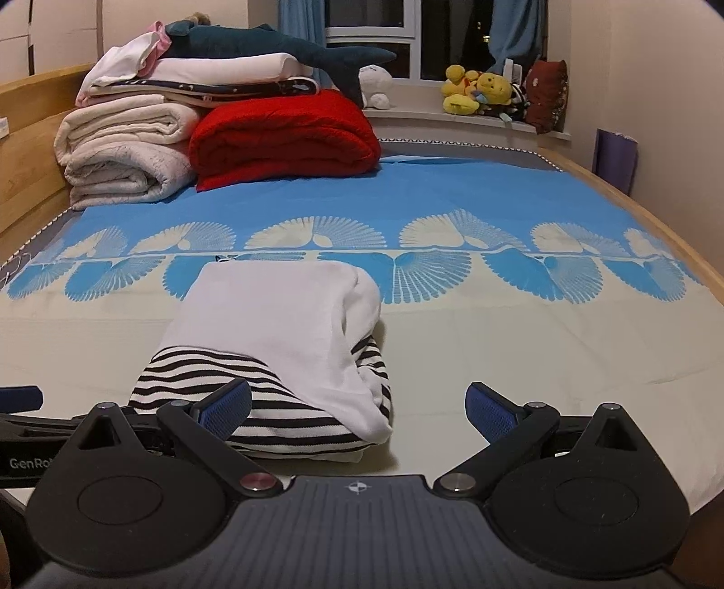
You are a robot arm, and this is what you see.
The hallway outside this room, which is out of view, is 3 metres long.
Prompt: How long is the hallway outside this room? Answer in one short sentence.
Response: The hallway is 3 metres long.

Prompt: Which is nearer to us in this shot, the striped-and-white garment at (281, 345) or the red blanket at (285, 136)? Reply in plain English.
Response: Looking at the striped-and-white garment at (281, 345) and the red blanket at (285, 136), the camera sits closer to the striped-and-white garment.

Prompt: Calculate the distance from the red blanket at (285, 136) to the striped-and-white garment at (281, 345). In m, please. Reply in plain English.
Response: The segment joining the red blanket at (285, 136) and the striped-and-white garment at (281, 345) has a length of 0.745 m.

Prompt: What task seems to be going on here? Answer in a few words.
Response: Folding or handling fabric items

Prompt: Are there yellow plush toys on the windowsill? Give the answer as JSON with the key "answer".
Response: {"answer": "yes"}

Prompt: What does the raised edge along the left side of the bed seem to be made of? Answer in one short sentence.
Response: It seems to be made of wood.

